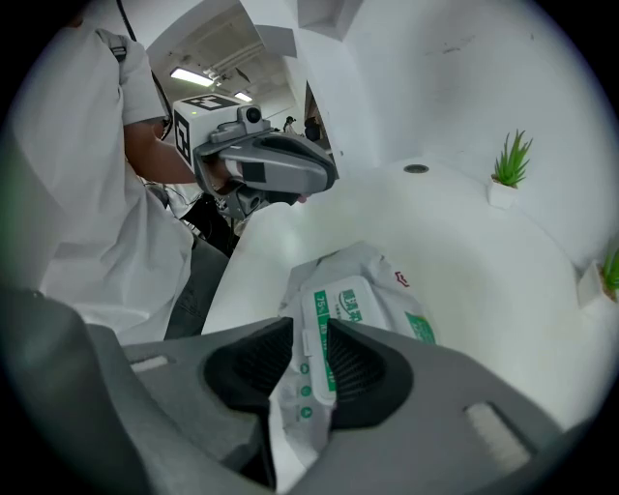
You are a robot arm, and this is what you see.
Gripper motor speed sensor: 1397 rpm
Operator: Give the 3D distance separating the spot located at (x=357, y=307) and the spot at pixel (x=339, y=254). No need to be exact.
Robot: My estimate is 0.07 m.
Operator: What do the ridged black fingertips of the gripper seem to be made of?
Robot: Rubber or soft plastic
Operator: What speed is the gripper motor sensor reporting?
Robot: The gripper motor sensor is reporting 1397 rpm.
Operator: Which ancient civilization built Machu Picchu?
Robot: Machu Picchu was built by the Inca in the 15th century.
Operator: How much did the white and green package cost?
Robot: I can't tell its price from the photo.
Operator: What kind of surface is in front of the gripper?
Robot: It is a smooth white tabletop with a curved edge.
